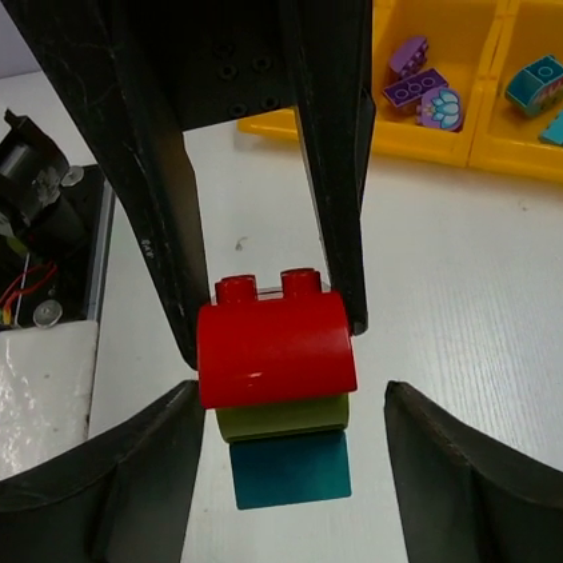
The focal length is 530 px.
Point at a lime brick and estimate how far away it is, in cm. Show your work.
Location: (282, 418)
Endpoints: (219, 426), (348, 411)
Size in the image = √((348 - 219)² + (426 - 411)²) = 130 px
Real size ≈ 3.1 cm
Depth = focal length · real size / size in the image = 530 · 3.1 / 130 = 12.6 cm
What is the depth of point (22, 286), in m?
0.524
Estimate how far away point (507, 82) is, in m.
0.547
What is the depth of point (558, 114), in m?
0.492
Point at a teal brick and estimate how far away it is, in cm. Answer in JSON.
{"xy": [291, 470], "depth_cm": 13.6}
